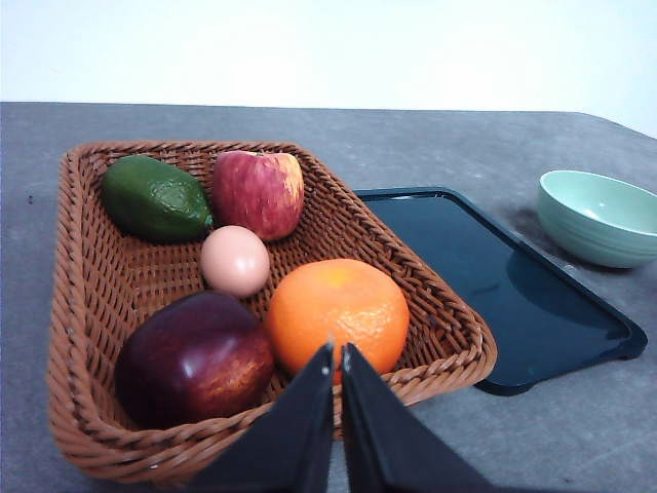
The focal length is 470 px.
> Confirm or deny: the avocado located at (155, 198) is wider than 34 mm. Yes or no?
yes
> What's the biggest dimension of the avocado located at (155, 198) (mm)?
82
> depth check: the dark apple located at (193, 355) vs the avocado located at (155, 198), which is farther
avocado
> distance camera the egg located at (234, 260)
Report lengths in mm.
289
